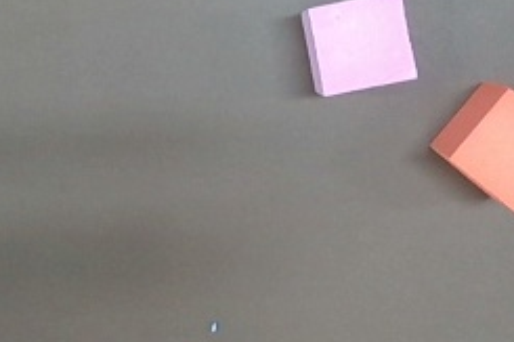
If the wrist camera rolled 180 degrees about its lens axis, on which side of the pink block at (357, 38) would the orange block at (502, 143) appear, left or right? left
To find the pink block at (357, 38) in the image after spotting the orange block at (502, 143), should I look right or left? left
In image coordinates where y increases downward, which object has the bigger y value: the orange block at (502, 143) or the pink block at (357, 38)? the orange block
